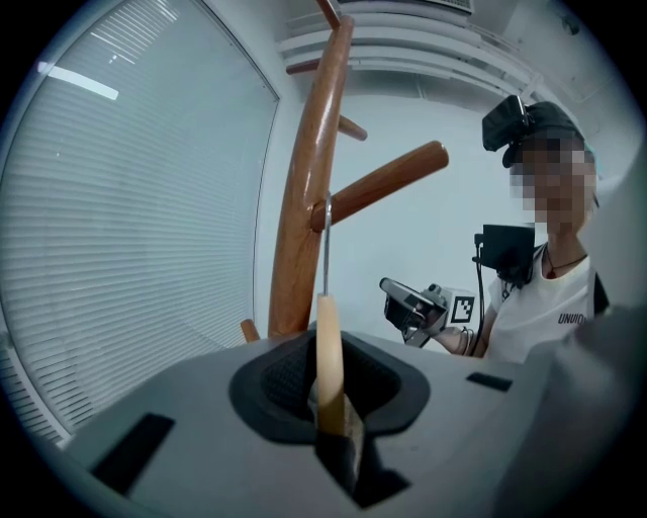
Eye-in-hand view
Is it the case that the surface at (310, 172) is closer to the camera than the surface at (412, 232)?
yes
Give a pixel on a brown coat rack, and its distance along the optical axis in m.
(308, 192), 0.111 metres
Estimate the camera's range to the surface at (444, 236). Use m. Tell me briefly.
The surface at (444, 236) appears at a camera distance of 0.796 metres.
